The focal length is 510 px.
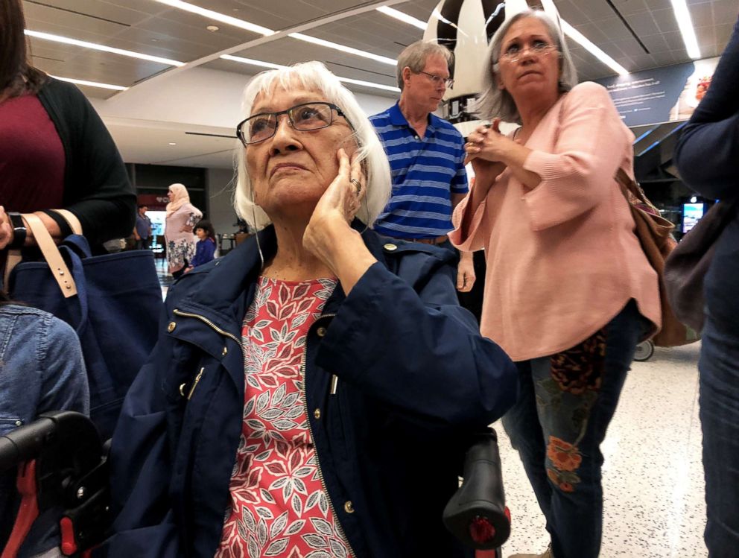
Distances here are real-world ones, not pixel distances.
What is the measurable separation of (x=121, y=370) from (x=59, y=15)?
7.63m

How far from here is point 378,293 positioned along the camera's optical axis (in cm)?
76

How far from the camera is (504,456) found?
7.76 feet

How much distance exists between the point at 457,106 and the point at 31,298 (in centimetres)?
225

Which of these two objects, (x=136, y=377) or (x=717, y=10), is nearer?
(x=136, y=377)

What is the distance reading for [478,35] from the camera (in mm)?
2461

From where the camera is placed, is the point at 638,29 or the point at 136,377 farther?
the point at 638,29

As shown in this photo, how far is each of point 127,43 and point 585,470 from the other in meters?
8.86

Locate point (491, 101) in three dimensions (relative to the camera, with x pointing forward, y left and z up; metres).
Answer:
(1.47, -0.35, 0.51)

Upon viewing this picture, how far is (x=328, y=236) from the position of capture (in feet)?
2.77

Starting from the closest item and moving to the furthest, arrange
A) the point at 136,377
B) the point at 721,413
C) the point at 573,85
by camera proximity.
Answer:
the point at 721,413 → the point at 136,377 → the point at 573,85

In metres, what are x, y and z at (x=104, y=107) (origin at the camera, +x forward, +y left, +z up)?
(10.73, 5.58, 3.61)

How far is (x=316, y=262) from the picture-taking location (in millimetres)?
1075

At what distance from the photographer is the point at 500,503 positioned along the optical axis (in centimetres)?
62

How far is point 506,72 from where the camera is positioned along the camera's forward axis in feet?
4.32

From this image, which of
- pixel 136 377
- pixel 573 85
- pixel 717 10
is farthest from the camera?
pixel 717 10

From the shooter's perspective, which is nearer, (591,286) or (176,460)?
(176,460)

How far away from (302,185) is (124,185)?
0.59 meters

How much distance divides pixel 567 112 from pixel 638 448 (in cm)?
185

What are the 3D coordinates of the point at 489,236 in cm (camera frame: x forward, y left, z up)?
(145, -34, 12)

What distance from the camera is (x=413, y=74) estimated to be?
6.81ft

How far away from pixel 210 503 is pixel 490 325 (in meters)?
0.80

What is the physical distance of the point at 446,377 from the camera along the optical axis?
73cm
